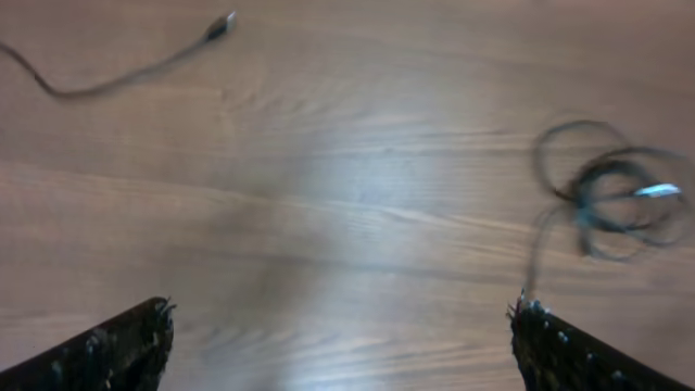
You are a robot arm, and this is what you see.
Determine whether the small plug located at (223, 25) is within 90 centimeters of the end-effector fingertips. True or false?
true
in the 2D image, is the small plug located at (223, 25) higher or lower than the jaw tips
higher
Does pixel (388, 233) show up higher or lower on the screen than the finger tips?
higher
